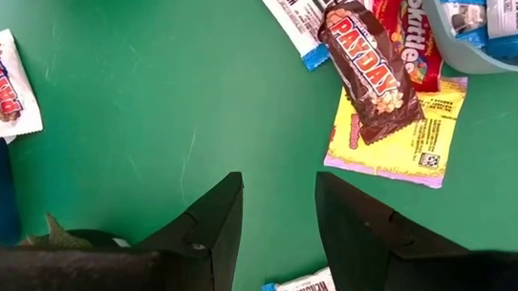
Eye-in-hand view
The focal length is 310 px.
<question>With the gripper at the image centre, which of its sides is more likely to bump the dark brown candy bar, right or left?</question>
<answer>right</answer>
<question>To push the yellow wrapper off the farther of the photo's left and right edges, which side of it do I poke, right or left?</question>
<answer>right</answer>
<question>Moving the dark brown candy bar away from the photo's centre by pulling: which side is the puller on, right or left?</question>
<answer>right</answer>
